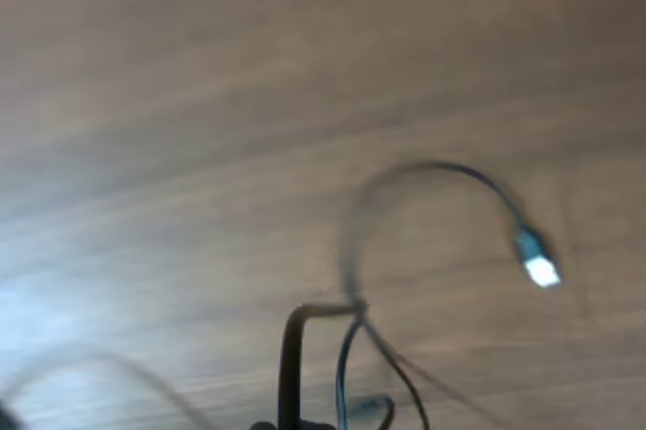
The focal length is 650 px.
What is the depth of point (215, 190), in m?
0.437
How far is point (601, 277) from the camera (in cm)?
36.7
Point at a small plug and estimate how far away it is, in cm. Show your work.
Location: (533, 251)
Edge pixels: (520, 228), (550, 287)
Apparent size = √((550 - 520)² + (287 - 228)²) = 66 px
Physical size ≈ 3.8 cm
Distance = focal length · physical size / apparent size = 650 · 3.8 / 66 = 37.4 cm
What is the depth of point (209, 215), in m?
0.435
